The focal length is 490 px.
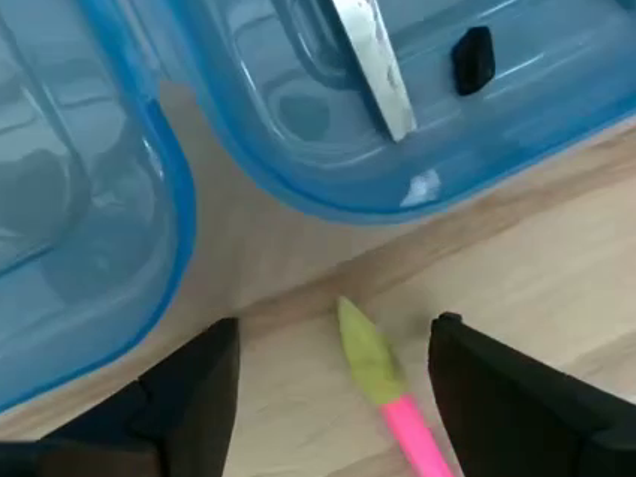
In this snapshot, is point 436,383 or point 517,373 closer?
point 517,373

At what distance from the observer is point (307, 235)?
0.103m

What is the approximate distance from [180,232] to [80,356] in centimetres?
3.5

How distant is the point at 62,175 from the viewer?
0.093 meters

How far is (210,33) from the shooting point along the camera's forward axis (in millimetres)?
92

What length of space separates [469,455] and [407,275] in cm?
3.7

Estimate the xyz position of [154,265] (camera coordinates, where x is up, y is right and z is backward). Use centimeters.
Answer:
(-0.6, -3.4, -9.8)

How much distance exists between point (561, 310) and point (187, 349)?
85mm

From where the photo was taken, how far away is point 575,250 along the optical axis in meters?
0.113

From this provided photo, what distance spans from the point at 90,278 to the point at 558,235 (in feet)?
0.335

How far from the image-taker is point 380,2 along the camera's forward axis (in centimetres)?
9.6

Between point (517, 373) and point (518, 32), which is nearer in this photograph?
point (517, 373)

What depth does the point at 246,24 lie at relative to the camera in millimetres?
92

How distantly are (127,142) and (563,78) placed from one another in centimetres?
9.1

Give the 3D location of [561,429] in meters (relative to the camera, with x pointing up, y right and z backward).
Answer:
(-0.025, 0.032, -0.064)

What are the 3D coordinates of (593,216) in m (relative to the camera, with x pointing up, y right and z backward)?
(0.005, 0.061, -0.113)

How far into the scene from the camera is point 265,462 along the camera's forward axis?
111 mm

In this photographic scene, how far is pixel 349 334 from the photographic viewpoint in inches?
4.26

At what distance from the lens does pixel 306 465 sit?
0.112 metres

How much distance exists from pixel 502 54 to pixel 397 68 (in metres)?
0.022
